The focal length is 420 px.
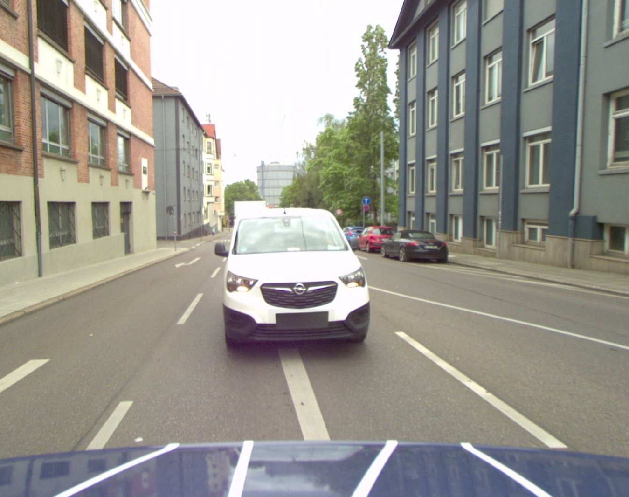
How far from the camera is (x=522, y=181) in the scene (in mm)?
17707

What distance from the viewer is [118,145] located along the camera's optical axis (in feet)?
64.8

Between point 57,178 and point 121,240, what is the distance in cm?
727

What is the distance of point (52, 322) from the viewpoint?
24.5ft

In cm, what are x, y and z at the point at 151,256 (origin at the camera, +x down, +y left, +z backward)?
(45, 902, -2204)

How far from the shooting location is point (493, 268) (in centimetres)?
1674

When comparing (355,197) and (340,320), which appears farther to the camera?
(355,197)

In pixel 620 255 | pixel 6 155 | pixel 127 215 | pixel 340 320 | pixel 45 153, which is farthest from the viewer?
pixel 127 215

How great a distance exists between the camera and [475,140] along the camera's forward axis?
67.5 feet

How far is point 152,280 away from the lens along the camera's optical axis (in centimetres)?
1289

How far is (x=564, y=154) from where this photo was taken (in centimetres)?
1532

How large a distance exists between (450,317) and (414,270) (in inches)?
320

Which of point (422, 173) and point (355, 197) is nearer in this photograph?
point (422, 173)

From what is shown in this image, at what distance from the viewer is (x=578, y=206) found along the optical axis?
14.9m

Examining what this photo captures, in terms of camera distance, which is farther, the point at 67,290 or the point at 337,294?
the point at 67,290

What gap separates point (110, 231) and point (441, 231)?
56.4 ft

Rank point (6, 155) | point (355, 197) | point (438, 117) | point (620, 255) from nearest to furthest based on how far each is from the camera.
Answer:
point (6, 155), point (620, 255), point (438, 117), point (355, 197)

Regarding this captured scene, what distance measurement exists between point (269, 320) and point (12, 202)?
9.75 metres

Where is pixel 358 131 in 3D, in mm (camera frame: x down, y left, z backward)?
(-11201, -3822, -41317)

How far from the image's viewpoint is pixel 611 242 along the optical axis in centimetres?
1432

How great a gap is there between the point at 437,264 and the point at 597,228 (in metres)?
5.90

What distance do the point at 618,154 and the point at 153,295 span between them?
583 inches

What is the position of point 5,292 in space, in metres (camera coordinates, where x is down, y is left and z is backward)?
(1.14, 7.89, -9.76)
